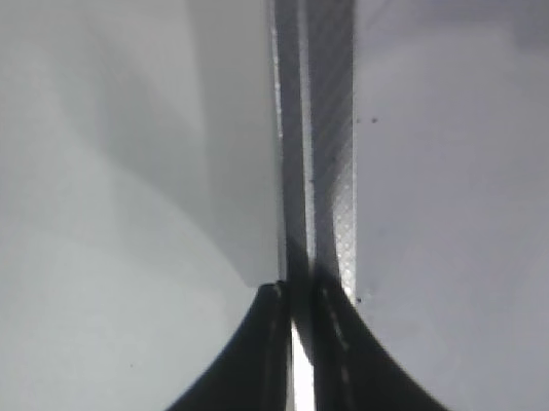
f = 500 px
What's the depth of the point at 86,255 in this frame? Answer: 5.0 in
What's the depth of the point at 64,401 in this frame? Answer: 5.7 in
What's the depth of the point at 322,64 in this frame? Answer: 4.3 in
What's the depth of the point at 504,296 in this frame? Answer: 5.4 in
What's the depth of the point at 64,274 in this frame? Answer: 5.1 in
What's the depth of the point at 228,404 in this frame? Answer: 2.9 in
